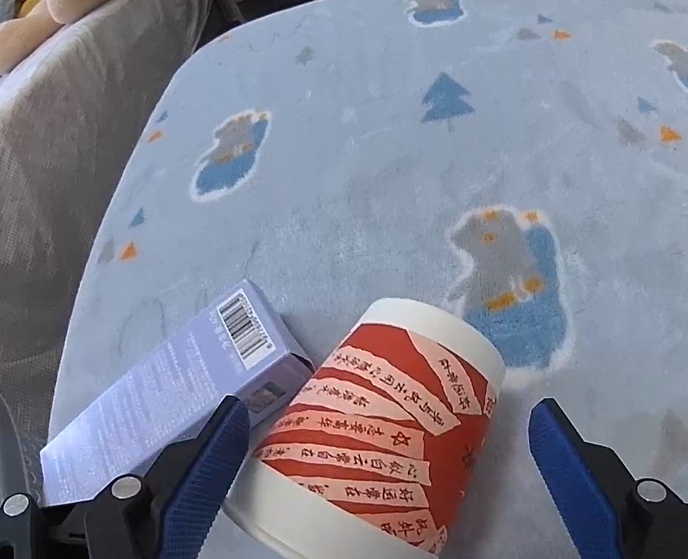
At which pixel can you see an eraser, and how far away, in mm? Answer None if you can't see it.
None
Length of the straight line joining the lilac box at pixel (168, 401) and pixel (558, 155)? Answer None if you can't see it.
~222mm
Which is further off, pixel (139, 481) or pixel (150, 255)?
pixel (150, 255)
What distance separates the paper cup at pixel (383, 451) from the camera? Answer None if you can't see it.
~96mm
